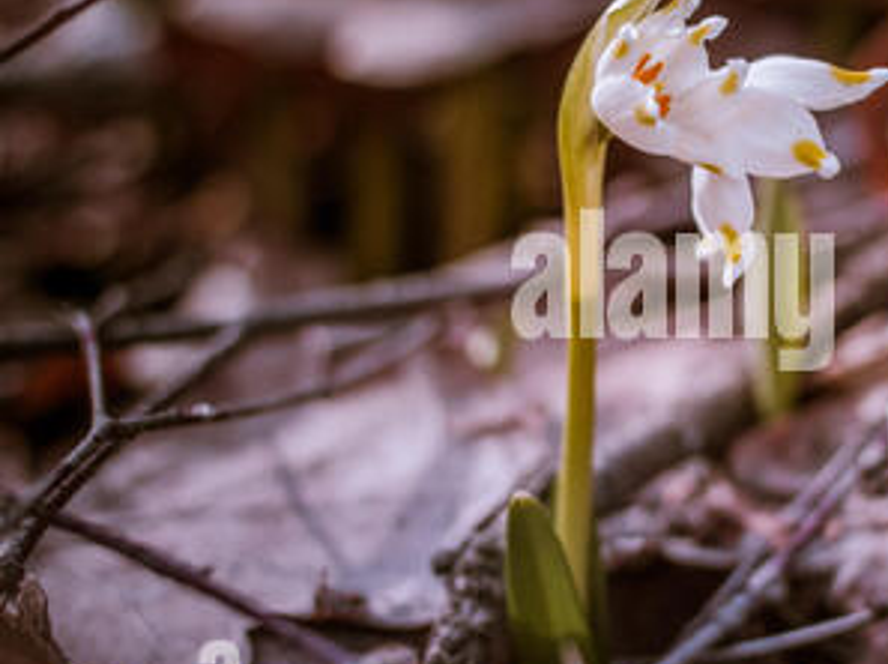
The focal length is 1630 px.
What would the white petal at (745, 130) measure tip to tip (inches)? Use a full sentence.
Judging from the image, the white petal at (745, 130) is about 0.8 in long.

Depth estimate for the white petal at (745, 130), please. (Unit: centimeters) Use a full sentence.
The depth of the white petal at (745, 130) is 19.1 cm.

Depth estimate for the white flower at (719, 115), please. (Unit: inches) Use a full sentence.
The distance between the lens and the white flower at (719, 115) is 7.5 in.

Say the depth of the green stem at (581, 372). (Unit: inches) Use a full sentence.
The green stem at (581, 372) has a depth from the camera of 8.1 in.

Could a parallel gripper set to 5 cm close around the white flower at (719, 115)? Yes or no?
Yes.

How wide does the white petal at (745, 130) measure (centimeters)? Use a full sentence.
Edge to edge, the white petal at (745, 130) spans 1.0 cm.

